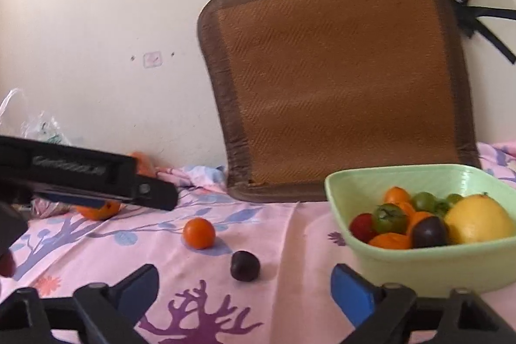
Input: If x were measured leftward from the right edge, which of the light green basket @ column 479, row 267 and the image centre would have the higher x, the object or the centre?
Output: The centre.
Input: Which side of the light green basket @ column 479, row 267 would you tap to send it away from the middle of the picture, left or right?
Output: Left.
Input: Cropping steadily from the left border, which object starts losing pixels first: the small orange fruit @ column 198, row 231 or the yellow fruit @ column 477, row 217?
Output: The small orange fruit.
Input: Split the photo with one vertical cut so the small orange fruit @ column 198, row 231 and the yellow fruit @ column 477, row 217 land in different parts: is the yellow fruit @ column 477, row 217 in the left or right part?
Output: Right.
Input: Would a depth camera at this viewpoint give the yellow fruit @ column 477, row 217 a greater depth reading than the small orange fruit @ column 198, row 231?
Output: No.
